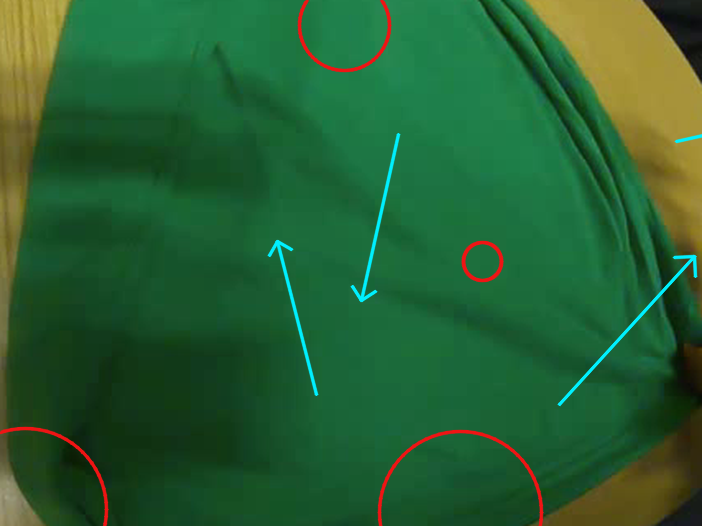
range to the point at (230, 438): 0.160 m.
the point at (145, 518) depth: 0.142 m.
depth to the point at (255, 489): 0.162 m.
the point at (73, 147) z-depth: 0.159 m.
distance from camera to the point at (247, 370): 0.167 m.
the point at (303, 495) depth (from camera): 0.170 m.
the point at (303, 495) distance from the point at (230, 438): 0.038 m.
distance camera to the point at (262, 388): 0.168 m.
